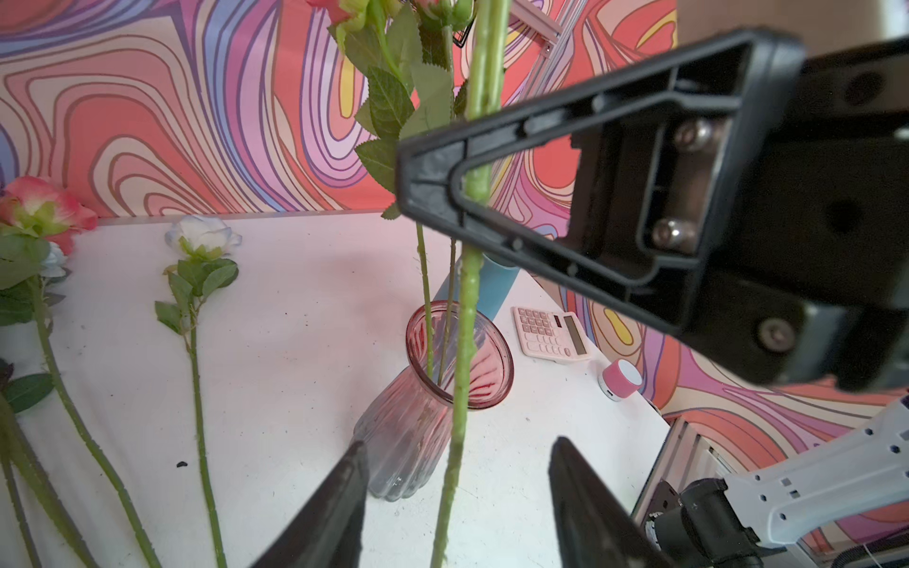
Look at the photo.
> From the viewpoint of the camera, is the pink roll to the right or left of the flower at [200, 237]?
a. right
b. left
a
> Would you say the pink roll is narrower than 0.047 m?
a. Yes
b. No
b
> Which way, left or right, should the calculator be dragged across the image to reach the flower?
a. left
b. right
a
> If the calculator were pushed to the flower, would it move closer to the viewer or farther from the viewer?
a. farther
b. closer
b
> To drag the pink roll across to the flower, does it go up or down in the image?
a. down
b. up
b
